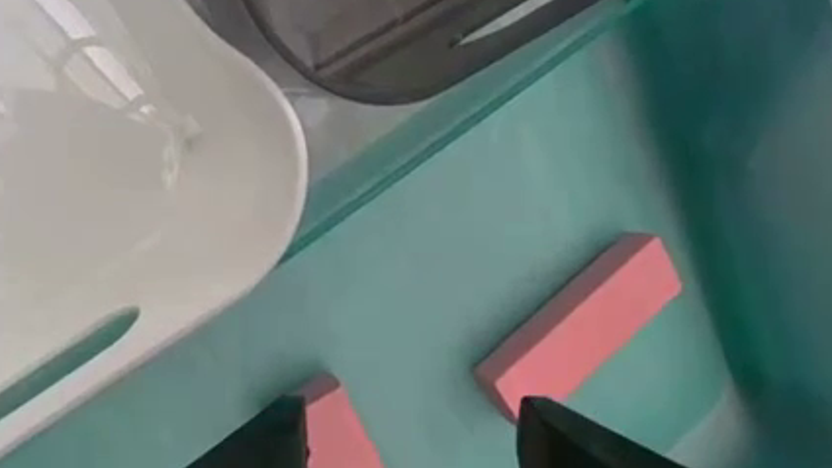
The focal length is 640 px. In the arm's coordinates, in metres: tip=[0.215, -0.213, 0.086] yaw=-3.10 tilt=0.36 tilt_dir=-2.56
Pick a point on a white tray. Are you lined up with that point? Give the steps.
White tray: pixel (16, 153)
Where the gripper would land: (290, 334)
Error right in the image: about -0.071 m
Error up in the image: about 0.051 m
Image right, in the arm's axes = (cos(yaw), sin(yaw)) = (cos(-3.10), sin(-3.10)) = (-0.999, -0.042)
Image up, in the arm's axes = (-sin(yaw), cos(yaw)) = (0.042, -0.999)
Move = error right * image right + error up * image up = -0.071 * (-0.999, -0.042) + 0.051 * (0.042, -0.999) = (0.073, -0.048) m
Target = tip + move = (0.215, -0.213) + (0.073, -0.048) = (0.288, -0.261) m
Length of the move = sqrt(0.073^2 + (-0.048)^2) = 0.087 m
Lined up (within 0.02 m)? 0.087 >= 0.02, so no
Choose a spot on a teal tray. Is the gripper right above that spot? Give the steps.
Teal tray: pixel (682, 136)
Where the gripper would land: (290, 334)
Error right in the image: about 0.127 m
Error up in the image: about 0.062 m
Image right, in the arm's axes = (cos(yaw), sin(yaw)) = (cos(-3.10), sin(-3.10)) = (-0.999, -0.042)
Image up, in the arm's axes = (-sin(yaw), cos(yaw)) = (0.042, -0.999)
Move = error right * image right + error up * image up = 0.127 * (-0.999, -0.042) + 0.062 * (0.042, -0.999) = (-0.124, -0.067) m
Target = tip + move = (0.215, -0.213) + (-0.124, -0.067) = (0.091, -0.280) m
Length of the move = sqrt((-0.124)^2 + (-0.067)^2) = 0.141 m
Lined up (within 0.02 m)? 0.141 >= 0.02, so no
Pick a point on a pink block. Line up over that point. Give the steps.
Pink block: pixel (615, 294)
Where the gripper would land: (290, 334)
Error right in the image: about 0.106 m
Error up in the image: about 0.011 m
Image right, in the arm's axes = (cos(yaw), sin(yaw)) = (cos(-3.10), sin(-3.10)) = (-0.999, -0.042)
Image up, in the arm's axes = (-sin(yaw), cos(yaw)) = (0.042, -0.999)
Move = error right * image right + error up * image up = 0.106 * (-0.999, -0.042) + 0.011 * (0.042, -0.999) = (-0.105, -0.015) m
Target = tip + move = (0.215, -0.213) + (-0.105, -0.015) = (0.110, -0.228) m
Length of the move = sqrt((-0.105)^2 + (-0.015)^2) = 0.106 m
Lined up already (within 0.02 m)? 0.106 >= 0.02, so no
